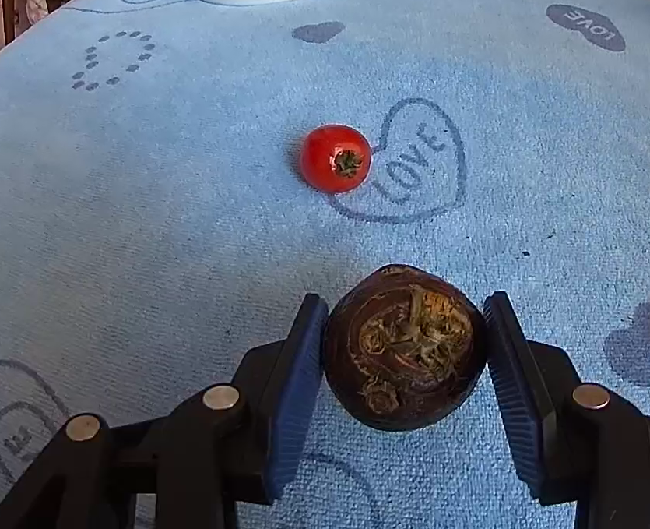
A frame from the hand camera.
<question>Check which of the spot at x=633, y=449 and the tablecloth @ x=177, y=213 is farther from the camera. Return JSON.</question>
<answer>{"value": "tablecloth @ x=177, y=213"}</answer>
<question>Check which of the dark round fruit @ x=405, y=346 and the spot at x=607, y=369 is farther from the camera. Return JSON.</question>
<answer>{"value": "spot at x=607, y=369"}</answer>
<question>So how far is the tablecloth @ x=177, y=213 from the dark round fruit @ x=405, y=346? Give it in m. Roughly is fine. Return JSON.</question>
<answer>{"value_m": 0.12}</answer>
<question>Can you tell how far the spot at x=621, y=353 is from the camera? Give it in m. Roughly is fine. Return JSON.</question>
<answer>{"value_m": 0.15}</answer>
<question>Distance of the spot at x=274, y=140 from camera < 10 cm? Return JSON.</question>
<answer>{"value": false}</answer>
